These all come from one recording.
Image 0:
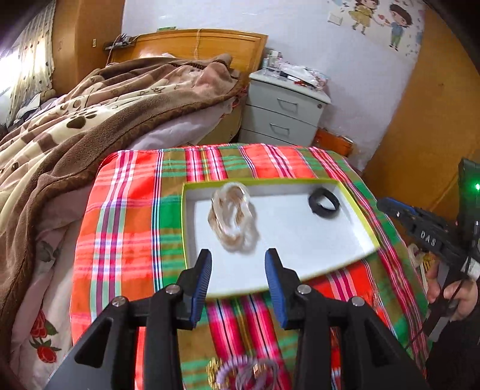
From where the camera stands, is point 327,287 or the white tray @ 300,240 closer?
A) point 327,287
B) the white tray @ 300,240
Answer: A
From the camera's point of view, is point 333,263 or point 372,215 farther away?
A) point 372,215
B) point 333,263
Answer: A
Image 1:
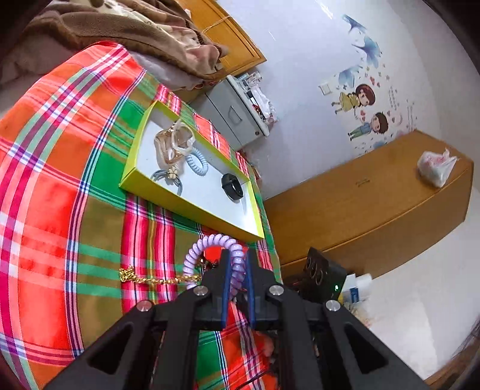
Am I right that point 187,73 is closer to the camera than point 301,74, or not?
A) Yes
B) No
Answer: A
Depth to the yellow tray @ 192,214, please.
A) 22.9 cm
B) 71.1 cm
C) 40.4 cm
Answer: A
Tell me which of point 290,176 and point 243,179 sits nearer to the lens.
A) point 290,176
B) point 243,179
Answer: B
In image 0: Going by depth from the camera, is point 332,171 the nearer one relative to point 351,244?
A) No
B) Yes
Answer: A
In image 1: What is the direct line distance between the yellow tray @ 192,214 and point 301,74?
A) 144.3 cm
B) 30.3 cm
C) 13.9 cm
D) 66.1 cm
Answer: A
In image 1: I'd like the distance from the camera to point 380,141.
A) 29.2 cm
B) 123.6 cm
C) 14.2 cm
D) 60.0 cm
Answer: B
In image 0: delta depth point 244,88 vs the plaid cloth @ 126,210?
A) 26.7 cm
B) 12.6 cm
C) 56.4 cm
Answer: C
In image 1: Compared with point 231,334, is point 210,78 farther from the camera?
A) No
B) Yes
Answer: B
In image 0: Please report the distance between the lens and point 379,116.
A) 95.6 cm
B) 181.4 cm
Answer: A
